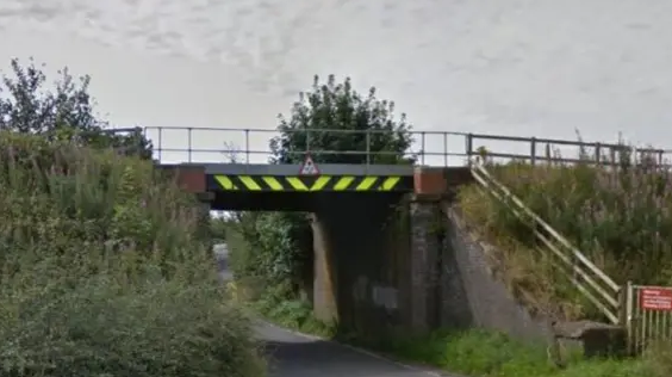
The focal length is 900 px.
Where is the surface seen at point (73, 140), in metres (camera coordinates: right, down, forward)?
(-4.72, -0.87, 16.19)

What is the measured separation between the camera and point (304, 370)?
58.4ft

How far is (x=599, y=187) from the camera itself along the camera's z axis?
1828 cm

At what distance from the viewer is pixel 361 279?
25306mm

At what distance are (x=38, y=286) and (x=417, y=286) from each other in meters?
13.7

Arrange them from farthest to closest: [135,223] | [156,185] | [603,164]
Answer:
[603,164] > [156,185] > [135,223]

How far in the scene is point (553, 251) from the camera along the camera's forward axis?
55.9 feet

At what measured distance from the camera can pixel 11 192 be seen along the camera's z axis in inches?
521

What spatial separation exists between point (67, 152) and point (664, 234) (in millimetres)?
11064

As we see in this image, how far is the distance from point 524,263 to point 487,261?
130 centimetres

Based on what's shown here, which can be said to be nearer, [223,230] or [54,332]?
[54,332]

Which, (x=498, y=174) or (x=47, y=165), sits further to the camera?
(x=498, y=174)

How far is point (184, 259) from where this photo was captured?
12.1 meters

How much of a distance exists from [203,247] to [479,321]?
7.74m

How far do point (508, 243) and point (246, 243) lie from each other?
22855 millimetres

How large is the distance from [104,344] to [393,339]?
47.4 ft

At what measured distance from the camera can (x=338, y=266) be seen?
2737cm

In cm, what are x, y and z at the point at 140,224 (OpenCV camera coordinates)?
(-288, 53, 1327)

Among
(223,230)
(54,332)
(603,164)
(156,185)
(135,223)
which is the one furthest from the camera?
(223,230)

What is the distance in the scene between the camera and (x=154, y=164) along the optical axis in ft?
60.7

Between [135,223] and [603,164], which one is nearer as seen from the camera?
[135,223]

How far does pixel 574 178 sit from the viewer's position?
62.4ft

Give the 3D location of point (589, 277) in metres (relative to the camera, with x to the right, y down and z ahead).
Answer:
(4.51, 1.58, 15.96)
